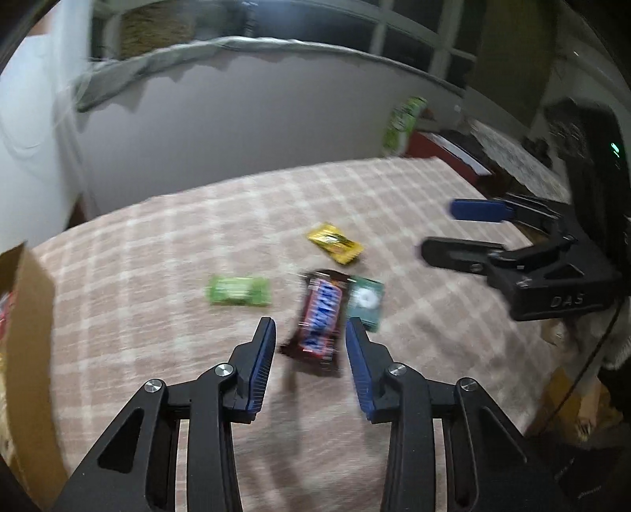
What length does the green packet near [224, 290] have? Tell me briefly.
Roughly 50 millimetres.
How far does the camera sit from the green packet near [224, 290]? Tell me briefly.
About 175 millimetres from the camera.
